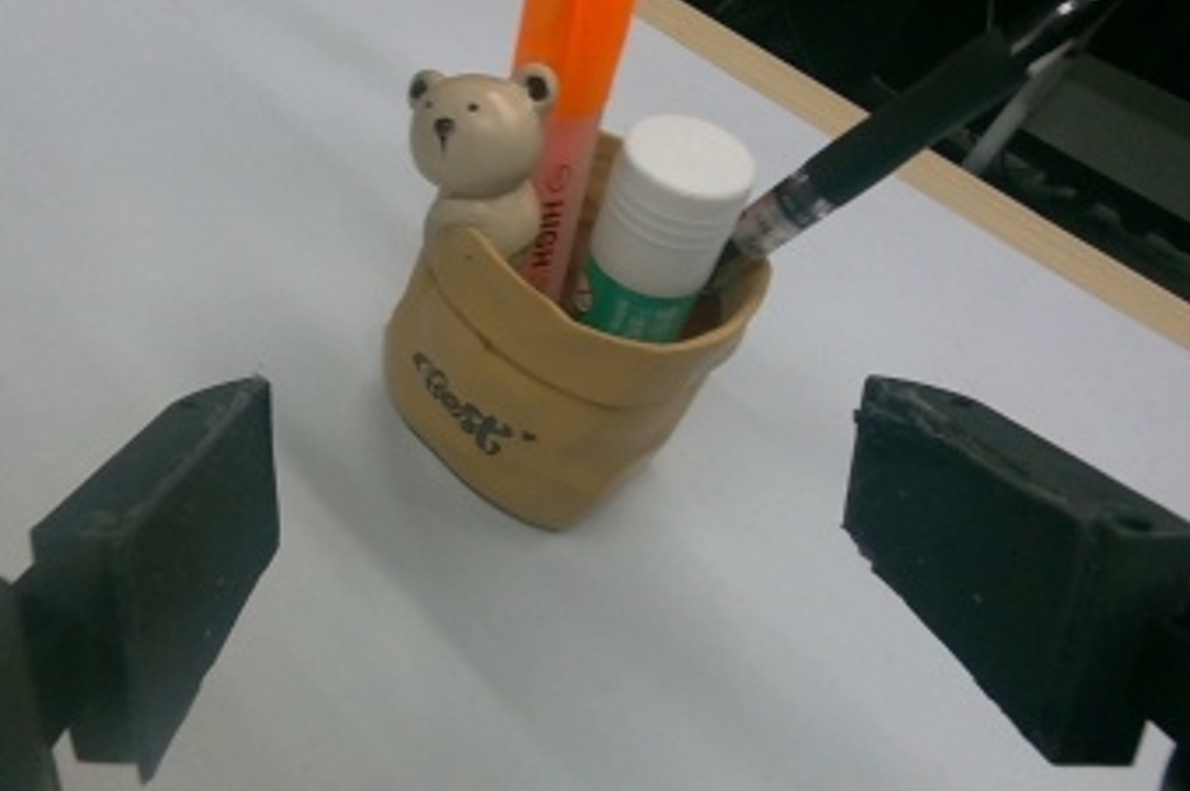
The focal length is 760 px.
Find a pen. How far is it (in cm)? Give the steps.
Pixel: (981, 75)
Opposite edges: (907, 88), (940, 137)
Apparent size = √((940 − 907)² + (137 − 88)²) = 59 px
Real size ≈ 1.1 cm
Distance = focal length × real size / apparent size = 760 × 1.1 / 59 = 14.2 cm
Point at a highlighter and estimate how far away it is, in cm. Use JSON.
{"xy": [582, 33], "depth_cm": 16.0}
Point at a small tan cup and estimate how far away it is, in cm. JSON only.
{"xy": [540, 400], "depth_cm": 16.6}
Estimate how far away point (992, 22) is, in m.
1.427
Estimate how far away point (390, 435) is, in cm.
21.5
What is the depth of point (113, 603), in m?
0.062
